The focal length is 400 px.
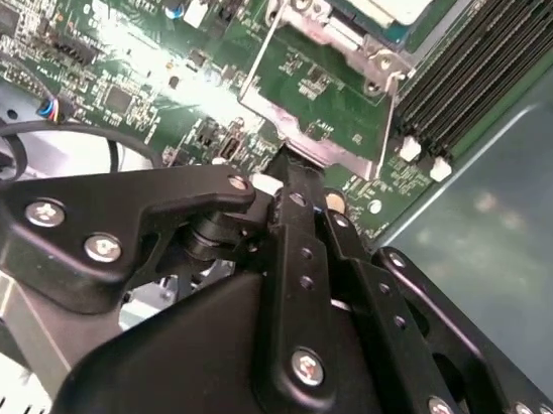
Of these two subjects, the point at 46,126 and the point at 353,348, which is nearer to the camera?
the point at 353,348

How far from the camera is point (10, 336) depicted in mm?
73

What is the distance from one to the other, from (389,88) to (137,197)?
142mm

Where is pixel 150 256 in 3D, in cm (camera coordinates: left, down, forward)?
(3.0, 1.2, 9.5)

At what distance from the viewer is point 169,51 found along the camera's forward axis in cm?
18.1

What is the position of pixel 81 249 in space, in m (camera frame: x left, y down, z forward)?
(0.032, 0.007, 0.066)

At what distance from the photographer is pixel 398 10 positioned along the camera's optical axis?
0.164 meters

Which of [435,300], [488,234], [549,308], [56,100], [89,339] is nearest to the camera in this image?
[89,339]

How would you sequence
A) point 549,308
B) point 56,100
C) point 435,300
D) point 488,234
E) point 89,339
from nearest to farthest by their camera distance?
point 89,339
point 435,300
point 56,100
point 488,234
point 549,308

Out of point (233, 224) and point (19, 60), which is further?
point (19, 60)

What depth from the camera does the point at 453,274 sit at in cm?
24.6

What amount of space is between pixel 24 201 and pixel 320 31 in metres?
0.142

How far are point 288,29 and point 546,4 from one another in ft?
0.361

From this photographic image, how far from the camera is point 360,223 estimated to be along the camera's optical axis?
23.6 centimetres

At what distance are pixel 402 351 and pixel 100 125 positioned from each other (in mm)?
182

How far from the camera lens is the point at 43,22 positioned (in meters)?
0.172

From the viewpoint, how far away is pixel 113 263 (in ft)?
0.220

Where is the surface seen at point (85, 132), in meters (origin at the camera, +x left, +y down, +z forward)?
(0.096, -0.037, 0.196)

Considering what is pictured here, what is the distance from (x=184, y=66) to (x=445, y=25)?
0.390 feet

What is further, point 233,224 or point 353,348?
point 233,224

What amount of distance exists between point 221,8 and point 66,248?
0.129 meters

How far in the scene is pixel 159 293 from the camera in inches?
6.52

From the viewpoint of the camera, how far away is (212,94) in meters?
0.193
